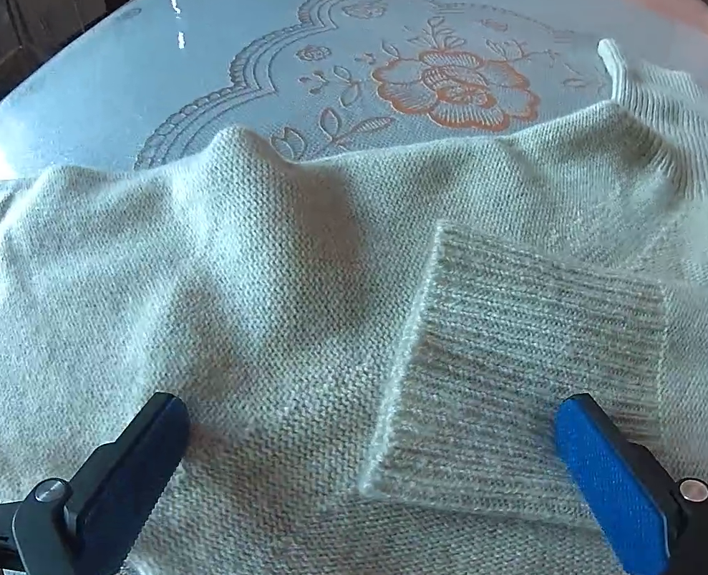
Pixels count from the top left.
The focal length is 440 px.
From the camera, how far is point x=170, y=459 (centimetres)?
The camera is 10.2 cm from point x=170, y=459.
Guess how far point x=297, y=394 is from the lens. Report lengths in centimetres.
About 12.3 cm.
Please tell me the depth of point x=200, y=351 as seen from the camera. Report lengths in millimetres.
Its depth is about 128 mm.
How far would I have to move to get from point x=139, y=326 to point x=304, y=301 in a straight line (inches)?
About 2.2 in, straight-line.
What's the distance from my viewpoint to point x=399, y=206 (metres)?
It's about 0.163 m away.
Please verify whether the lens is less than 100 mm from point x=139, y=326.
No.
